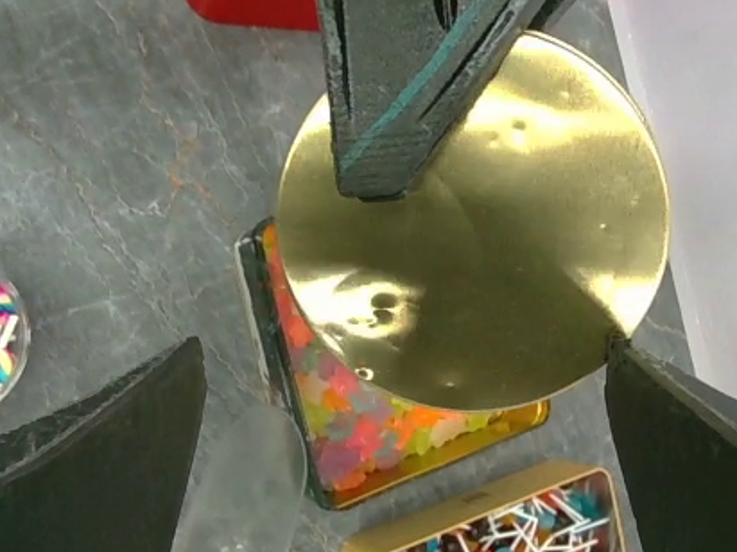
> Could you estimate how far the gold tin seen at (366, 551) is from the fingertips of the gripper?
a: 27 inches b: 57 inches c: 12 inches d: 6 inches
c
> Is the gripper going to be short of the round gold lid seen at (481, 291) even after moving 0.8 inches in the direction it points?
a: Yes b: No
b
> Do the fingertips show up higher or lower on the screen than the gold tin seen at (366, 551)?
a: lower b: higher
b
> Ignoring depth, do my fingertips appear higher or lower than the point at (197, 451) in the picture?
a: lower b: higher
b
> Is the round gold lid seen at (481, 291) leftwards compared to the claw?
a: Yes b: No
b
